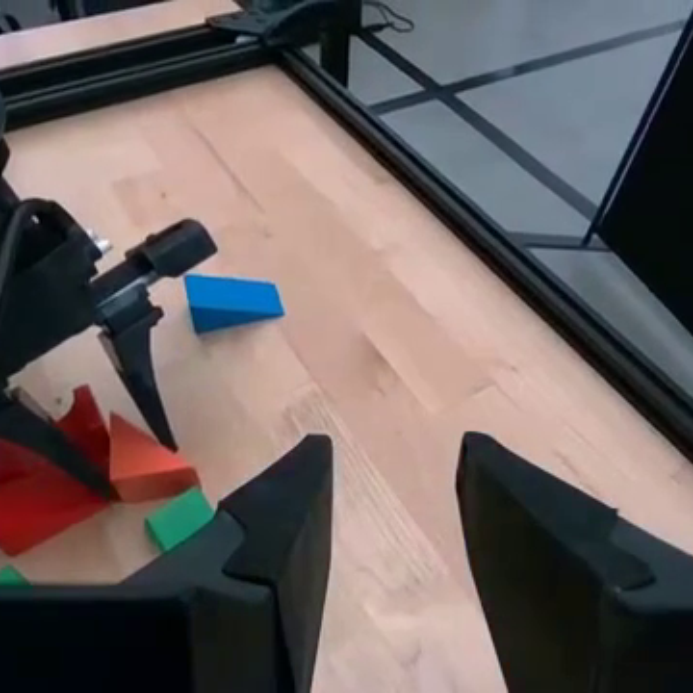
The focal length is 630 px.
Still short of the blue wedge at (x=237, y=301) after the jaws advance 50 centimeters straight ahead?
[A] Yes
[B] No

[B]

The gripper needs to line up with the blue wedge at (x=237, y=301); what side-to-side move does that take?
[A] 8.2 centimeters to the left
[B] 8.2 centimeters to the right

[A]

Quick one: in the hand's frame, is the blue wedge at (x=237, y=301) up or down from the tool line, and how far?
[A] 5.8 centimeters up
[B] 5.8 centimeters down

[B]

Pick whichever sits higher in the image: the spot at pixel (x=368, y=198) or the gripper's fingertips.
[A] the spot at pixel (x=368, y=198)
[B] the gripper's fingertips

[A]

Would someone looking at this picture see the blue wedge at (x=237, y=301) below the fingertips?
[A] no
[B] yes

[A]

